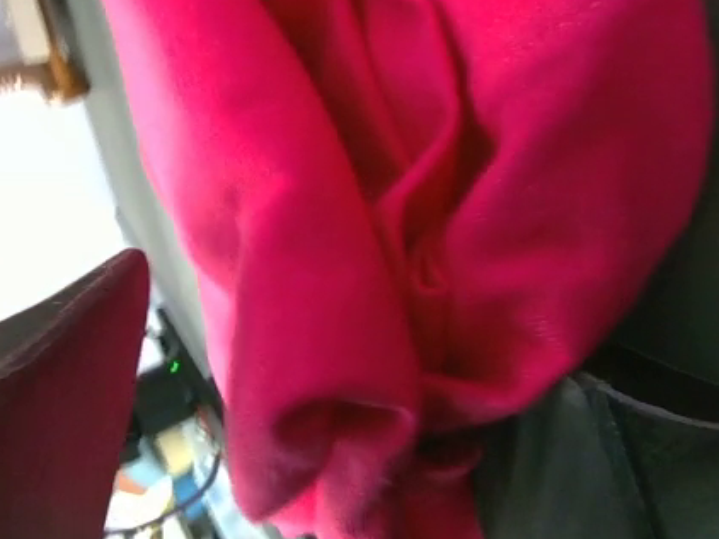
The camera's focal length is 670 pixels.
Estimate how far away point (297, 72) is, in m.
0.103
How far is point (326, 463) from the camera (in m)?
0.100
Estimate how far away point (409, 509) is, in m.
0.107
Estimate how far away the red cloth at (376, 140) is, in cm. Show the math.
True size ≈ 8.1 cm
Endpoints: (165, 199), (708, 48)
Apparent size = sqrt((708 - 165)^2 + (199 - 48)^2) = 564 px
Depth = focal length * true size / apparent size = 670 * 8.1 / 564 = 9.6 cm
